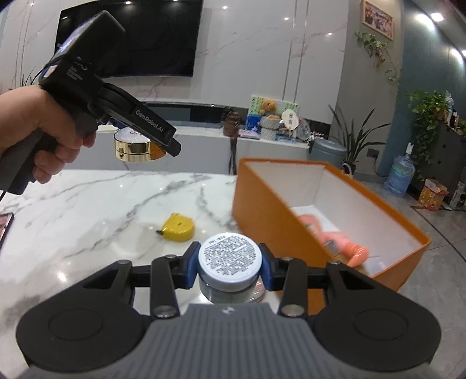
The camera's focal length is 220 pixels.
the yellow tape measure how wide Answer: 5.4 centimeters
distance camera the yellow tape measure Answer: 35.2 centimeters
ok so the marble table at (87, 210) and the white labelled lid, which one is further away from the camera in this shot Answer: the marble table
